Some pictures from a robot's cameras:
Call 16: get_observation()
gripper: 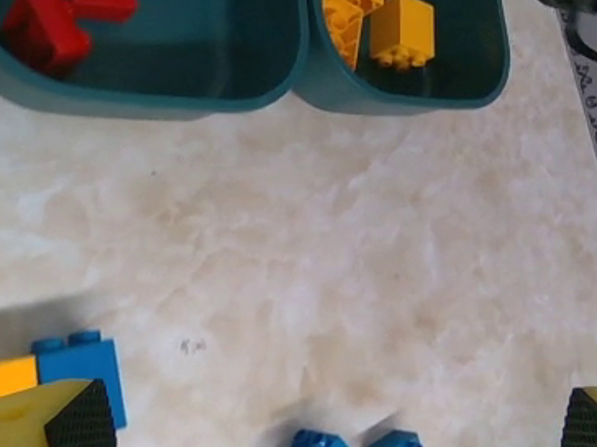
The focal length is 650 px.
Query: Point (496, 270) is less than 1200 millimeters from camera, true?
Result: yes
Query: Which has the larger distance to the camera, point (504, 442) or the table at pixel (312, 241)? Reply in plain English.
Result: Point (504, 442).
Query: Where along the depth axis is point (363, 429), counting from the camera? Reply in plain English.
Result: Its depth is about 395 millimeters.
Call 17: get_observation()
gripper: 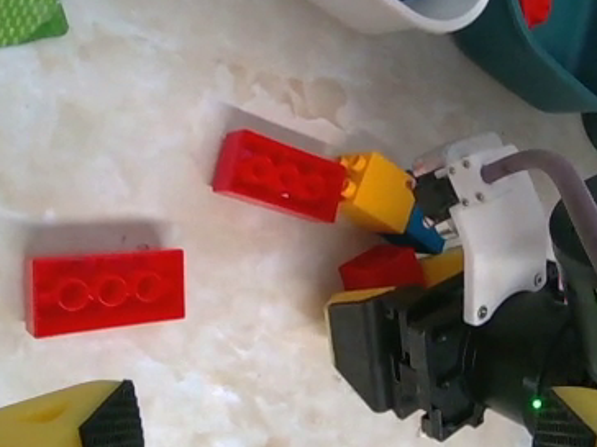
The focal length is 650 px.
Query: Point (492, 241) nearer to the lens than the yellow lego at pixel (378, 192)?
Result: yes
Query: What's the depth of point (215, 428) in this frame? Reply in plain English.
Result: Somewhere near 333 millimeters.
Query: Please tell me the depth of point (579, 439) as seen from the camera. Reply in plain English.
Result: Somewhere near 79 millimeters.
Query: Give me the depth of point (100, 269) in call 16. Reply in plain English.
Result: It's roughly 320 millimeters from the lens.
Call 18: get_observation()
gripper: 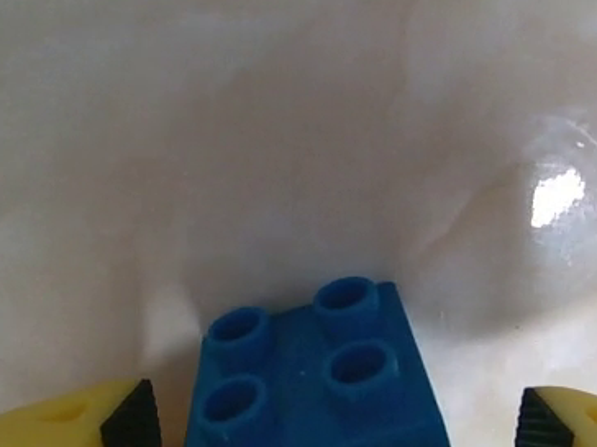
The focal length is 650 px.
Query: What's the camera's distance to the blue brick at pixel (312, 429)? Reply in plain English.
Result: The depth is 79 millimeters.
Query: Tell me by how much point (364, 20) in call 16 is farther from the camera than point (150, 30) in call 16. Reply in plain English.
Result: Just about 89 millimeters.
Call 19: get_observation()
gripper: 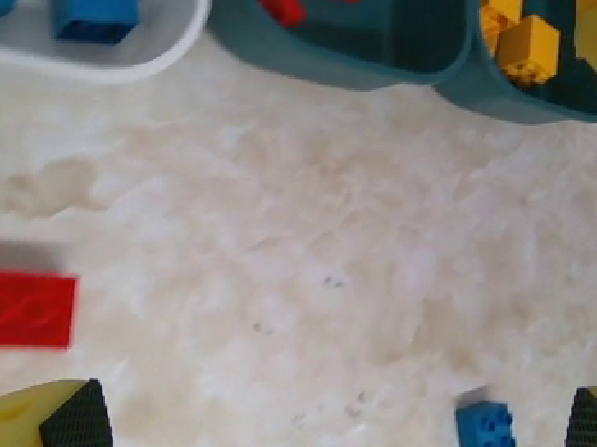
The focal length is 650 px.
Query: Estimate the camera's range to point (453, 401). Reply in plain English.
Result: Somewhere near 428 millimeters.
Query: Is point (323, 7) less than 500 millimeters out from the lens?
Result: yes
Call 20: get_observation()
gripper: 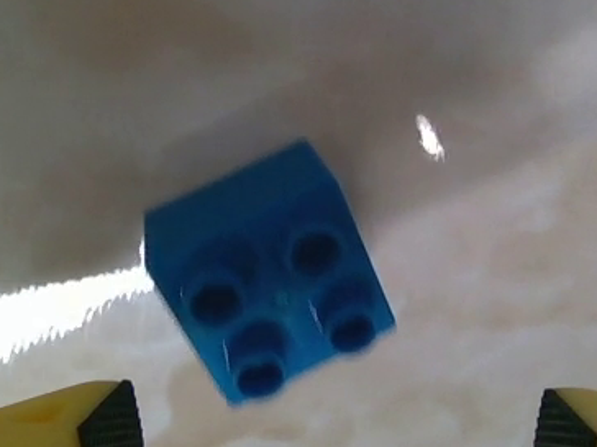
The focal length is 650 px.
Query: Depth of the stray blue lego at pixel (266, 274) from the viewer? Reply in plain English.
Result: It's about 99 millimeters away.
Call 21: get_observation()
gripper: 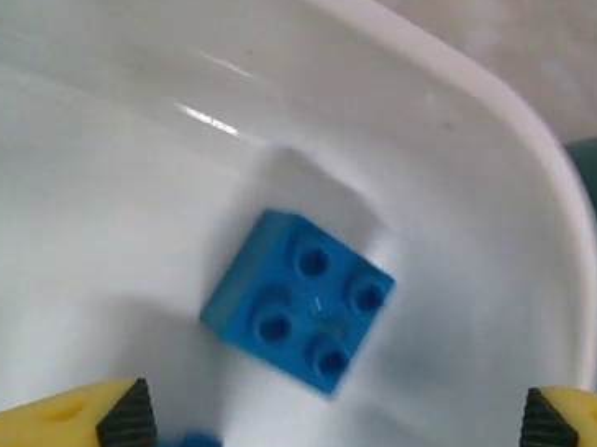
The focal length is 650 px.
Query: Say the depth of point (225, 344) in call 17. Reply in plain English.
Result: 335 millimeters or so.
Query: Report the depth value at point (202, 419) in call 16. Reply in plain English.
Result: The depth is 339 millimeters.
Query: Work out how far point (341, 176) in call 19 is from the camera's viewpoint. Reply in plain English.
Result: Point (341, 176) in call 19 sits about 398 millimeters away.
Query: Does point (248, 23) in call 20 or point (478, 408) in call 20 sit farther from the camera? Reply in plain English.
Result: Point (478, 408) in call 20, by depth.
